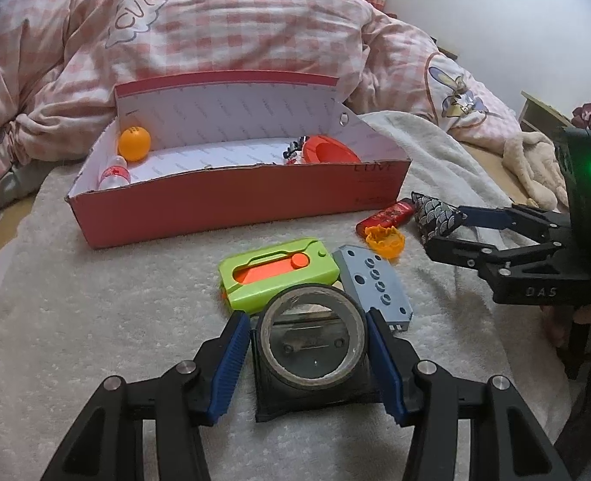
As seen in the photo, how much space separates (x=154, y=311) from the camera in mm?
138

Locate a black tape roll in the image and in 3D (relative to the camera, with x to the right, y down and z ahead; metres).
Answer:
[311,337], at (0.007, 0.043, 0.111)

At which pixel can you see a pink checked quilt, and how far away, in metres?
(235, 30), 0.240 metres

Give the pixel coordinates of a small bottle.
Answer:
[115,174]

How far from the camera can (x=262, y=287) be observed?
14.3 cm

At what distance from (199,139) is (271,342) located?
0.893 ft

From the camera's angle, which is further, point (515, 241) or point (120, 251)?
point (515, 241)

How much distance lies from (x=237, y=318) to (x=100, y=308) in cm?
10.0

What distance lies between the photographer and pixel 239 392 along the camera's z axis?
0.372 ft

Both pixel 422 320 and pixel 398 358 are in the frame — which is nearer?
pixel 398 358

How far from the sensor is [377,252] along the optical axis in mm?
186

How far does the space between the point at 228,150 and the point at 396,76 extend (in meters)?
0.379

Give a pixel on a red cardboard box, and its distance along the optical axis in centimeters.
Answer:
(231, 212), 18.6 centimeters

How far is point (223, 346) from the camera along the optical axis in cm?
9.1

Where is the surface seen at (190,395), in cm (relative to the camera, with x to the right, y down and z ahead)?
(-3.3, 4.7, 6.7)

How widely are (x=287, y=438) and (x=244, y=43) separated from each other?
1.199 ft

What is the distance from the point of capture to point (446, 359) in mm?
133

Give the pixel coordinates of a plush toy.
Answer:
(533,164)

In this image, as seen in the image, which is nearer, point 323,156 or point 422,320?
point 422,320

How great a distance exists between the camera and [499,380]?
58 mm

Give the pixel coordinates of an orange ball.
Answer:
[134,143]

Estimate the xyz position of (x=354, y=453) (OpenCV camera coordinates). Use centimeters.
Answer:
(2.7, 10.1, 9.4)

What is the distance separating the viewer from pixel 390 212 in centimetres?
22.0
